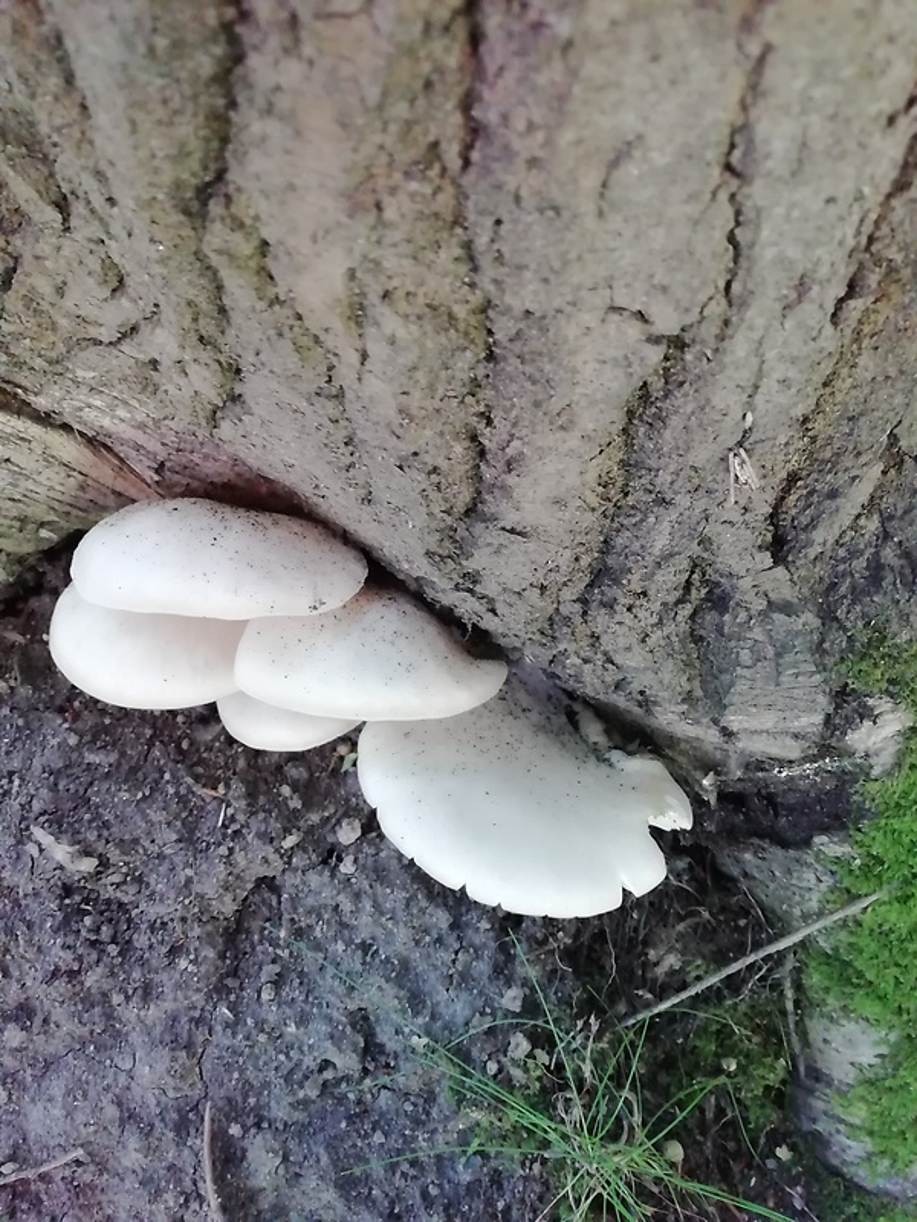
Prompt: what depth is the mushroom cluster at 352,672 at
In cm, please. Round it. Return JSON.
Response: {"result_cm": 36}

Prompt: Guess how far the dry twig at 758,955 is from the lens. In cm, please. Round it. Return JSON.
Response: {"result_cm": 43}

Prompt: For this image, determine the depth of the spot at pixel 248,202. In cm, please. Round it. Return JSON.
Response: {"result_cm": 27}

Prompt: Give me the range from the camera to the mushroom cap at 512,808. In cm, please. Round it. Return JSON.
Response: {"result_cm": 39}

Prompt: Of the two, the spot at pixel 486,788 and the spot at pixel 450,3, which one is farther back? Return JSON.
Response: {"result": "spot at pixel 486,788"}

